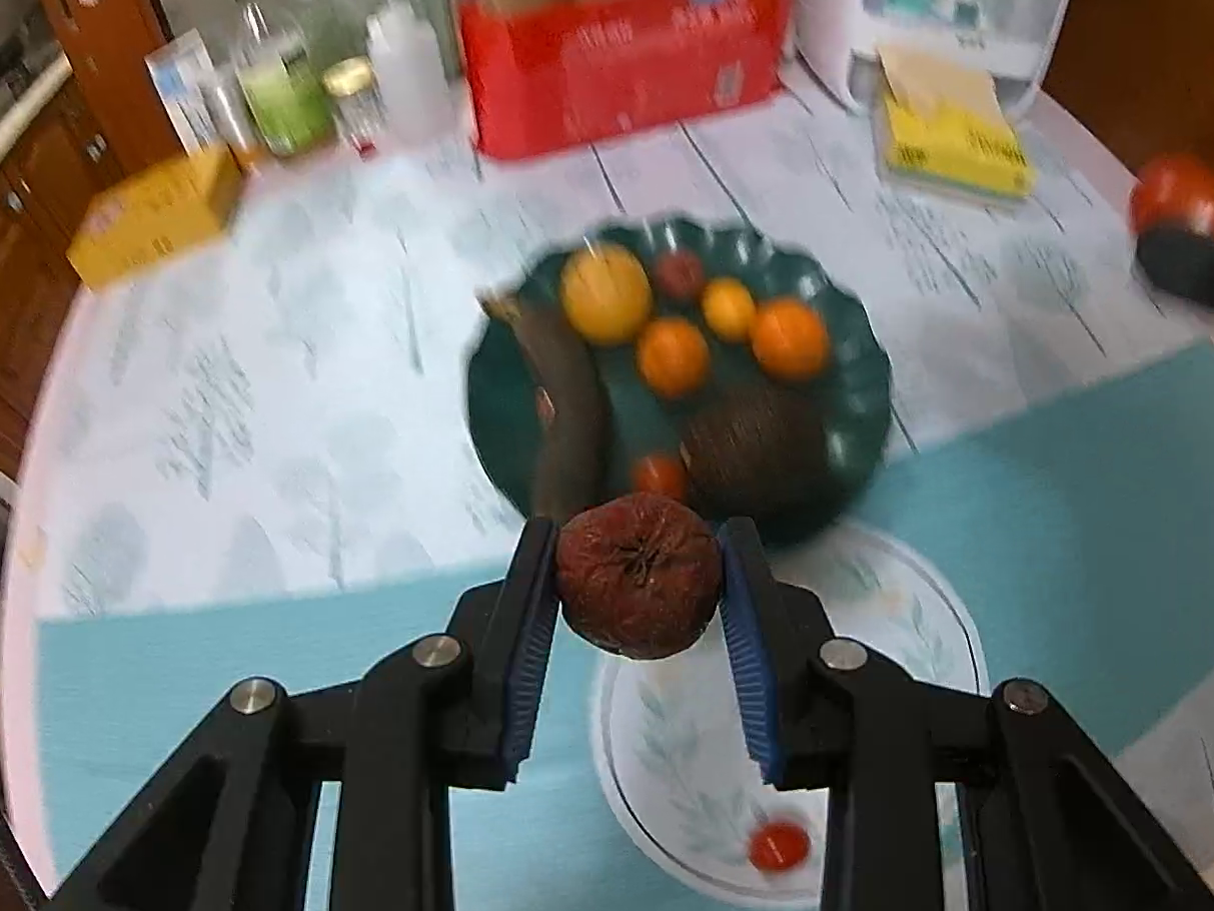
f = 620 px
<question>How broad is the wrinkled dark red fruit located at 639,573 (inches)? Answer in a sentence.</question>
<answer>The width of the wrinkled dark red fruit located at 639,573 is 1.2 inches.</answer>
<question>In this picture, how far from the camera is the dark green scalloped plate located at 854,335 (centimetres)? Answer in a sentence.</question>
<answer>The dark green scalloped plate located at 854,335 is at a depth of 35.6 centimetres.</answer>
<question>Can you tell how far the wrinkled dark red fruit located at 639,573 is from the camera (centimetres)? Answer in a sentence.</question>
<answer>From the viewpoint of this photo, the wrinkled dark red fruit located at 639,573 is 10.4 centimetres away.</answer>
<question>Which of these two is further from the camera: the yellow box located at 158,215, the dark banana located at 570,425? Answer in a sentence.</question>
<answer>Of the yellow box located at 158,215 and the dark banana located at 570,425, the one farther from the camera is the yellow box.</answer>
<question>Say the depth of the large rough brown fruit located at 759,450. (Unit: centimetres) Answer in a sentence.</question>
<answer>In camera coordinates, the large rough brown fruit located at 759,450 has a depth of 27.6 centimetres.</answer>
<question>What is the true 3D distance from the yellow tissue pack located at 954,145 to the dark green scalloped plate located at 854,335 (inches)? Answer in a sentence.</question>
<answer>The direct distance between the yellow tissue pack located at 954,145 and the dark green scalloped plate located at 854,335 works out to 8.7 inches.</answer>
